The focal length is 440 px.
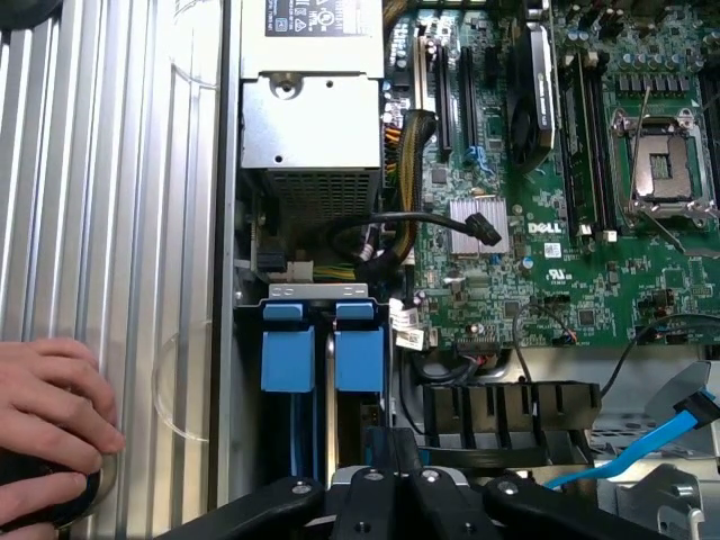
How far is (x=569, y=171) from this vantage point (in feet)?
1.15

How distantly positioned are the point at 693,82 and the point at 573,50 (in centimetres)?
10.9

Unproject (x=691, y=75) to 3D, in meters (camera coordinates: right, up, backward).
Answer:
(0.284, 0.170, -0.374)

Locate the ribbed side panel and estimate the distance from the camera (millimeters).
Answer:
(113, 225), 366 millimeters

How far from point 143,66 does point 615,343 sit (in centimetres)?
45.8

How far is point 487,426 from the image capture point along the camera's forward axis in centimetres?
25.3

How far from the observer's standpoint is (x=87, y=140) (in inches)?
14.78

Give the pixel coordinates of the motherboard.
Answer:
(563, 225)

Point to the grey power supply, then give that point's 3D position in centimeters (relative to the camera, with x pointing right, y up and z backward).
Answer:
[309,125], at (-2.2, 6.8, -20.1)

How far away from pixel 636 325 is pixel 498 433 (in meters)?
0.17

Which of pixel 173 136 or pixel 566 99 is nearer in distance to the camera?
pixel 566 99

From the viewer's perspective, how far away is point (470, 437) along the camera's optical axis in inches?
9.86

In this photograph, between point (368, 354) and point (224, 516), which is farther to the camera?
point (368, 354)

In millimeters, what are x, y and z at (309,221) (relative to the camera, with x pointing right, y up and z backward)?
(-31, 34, -281)

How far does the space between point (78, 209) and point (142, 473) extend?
220 mm

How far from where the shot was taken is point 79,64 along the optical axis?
386 mm

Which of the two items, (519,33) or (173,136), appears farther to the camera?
(173,136)

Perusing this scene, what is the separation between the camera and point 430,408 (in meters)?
0.26

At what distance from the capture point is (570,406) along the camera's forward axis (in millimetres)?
256

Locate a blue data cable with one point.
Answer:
(665,433)

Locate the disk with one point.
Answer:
(360,348)

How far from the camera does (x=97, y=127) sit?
14.86 inches
